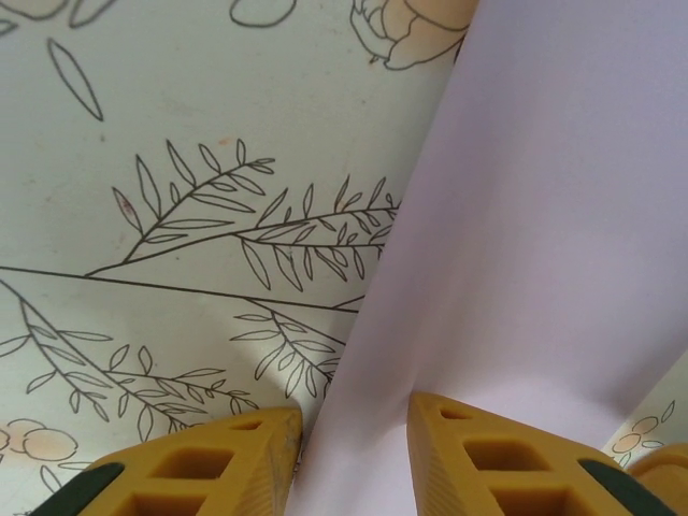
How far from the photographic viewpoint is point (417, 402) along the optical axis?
0.277 ft

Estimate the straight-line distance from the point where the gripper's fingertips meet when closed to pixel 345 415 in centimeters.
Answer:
0.4

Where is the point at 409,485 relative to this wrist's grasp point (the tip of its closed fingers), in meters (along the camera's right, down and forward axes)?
(0.016, 0.024, 0.016)

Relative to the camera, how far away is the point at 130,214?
0.199 ft

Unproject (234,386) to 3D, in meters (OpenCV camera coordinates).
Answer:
(-0.020, 0.025, 0.082)

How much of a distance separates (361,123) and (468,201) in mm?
23

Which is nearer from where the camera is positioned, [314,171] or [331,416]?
[314,171]

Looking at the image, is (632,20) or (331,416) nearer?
(632,20)

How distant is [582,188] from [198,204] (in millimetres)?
65

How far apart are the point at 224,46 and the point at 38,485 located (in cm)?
9.1

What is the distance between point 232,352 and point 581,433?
0.330 ft

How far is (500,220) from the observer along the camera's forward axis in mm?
74

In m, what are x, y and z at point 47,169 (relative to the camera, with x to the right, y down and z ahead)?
(-0.039, -0.012, 0.055)

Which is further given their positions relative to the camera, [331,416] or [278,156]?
[331,416]

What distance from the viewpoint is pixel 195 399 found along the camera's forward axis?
0.08 metres

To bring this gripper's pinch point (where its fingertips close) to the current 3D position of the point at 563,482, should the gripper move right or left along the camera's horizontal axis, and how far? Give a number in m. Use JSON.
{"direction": "right", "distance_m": 0.029}

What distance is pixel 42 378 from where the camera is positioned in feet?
0.23

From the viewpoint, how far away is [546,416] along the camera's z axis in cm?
10.9

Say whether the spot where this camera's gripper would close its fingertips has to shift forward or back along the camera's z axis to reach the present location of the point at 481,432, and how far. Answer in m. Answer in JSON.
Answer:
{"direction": "back", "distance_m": 0.022}

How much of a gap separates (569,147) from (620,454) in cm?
10.9

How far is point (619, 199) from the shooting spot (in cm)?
7.8

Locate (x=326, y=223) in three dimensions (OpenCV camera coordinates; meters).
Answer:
(-0.002, -0.006, 0.068)

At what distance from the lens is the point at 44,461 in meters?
0.08

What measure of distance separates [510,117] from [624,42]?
2.0cm

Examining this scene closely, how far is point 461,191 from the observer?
0.07m
